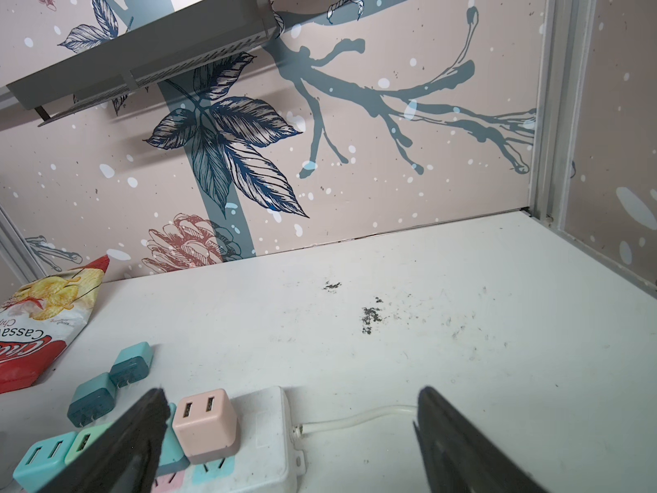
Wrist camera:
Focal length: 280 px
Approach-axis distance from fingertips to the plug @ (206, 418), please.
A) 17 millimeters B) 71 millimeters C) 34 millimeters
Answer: B
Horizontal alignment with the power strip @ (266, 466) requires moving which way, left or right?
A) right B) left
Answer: B
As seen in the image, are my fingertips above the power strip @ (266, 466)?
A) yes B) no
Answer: A
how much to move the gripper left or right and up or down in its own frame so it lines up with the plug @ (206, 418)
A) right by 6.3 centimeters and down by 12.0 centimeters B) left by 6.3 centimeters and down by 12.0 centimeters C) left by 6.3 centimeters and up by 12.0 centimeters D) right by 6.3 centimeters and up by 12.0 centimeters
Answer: B
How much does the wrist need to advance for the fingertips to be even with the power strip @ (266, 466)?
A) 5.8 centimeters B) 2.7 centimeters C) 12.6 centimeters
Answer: A
